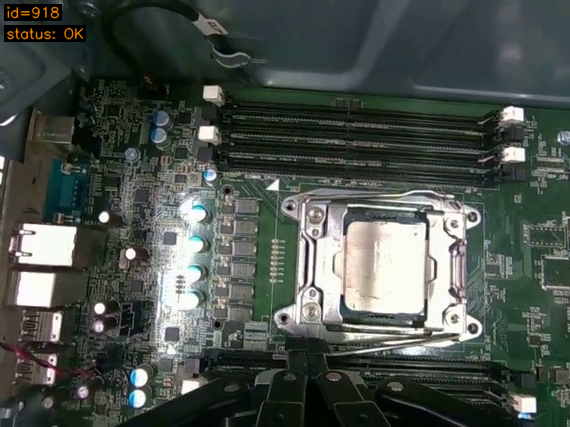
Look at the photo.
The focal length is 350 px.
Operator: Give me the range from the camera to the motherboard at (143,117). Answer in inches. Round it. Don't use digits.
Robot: seven inches
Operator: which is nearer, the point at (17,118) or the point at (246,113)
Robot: the point at (17,118)
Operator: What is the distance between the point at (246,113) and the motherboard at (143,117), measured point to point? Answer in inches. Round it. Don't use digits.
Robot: two inches
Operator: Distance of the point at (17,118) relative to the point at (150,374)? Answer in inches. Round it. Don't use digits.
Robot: five inches
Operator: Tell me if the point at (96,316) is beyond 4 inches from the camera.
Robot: yes
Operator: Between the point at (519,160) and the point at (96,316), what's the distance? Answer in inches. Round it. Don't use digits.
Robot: nine inches
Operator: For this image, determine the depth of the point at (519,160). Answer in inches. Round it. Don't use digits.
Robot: seven inches
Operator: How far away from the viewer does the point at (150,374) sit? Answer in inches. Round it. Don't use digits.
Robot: seven inches
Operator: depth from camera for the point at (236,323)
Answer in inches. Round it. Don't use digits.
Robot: seven inches
